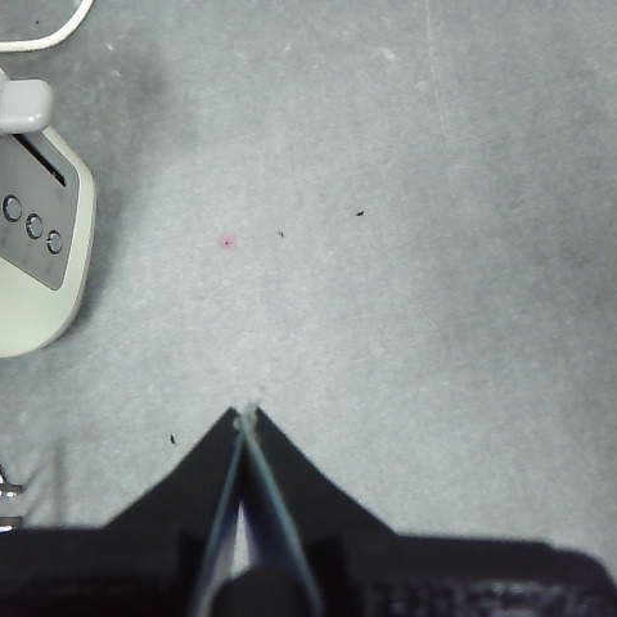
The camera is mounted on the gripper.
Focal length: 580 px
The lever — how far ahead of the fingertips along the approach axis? The forward offset of the lever from the gripper's fingertips along the tool axis is 17.7 centimeters.
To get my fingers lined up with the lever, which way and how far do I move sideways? The left/right displacement of the lever relative to the tool tip is 11.0 centimeters left.
